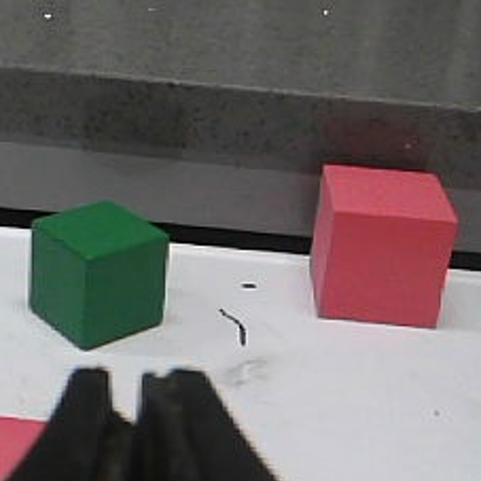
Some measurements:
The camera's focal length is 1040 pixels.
Query: check: width of the pink cube at pixel (386, 223) < 10cm?
Result: Yes
Query: How far from the camera would you say the pink cube at pixel (386, 223) is in centimetres? No need to be exact.
Result: Around 50cm
